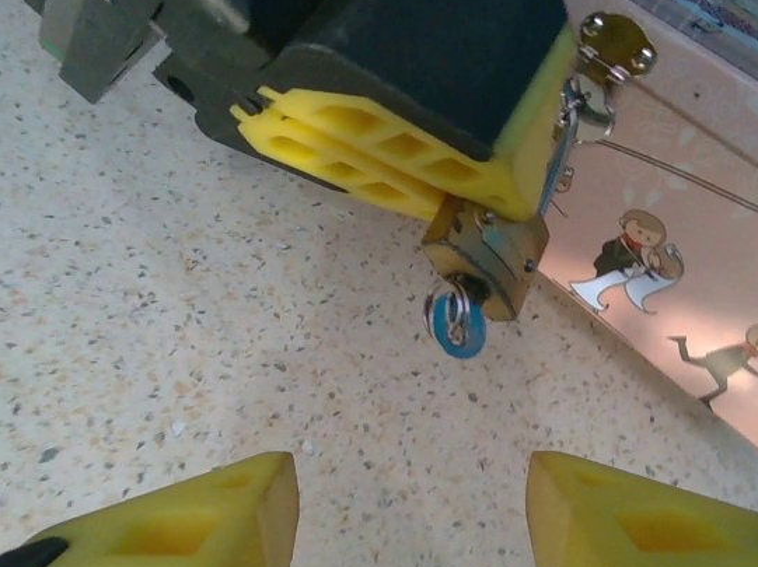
Suppose the image were accidentally flipped left-to-right. On which side of centre would the pink tin at (711, 256) then be, left or right?
(a) right
(b) left
-> b
If someone accidentally deleted half the image and the part of the pink tin at (711, 256) survived, which half went, right or left?
(a) right
(b) left
-> b
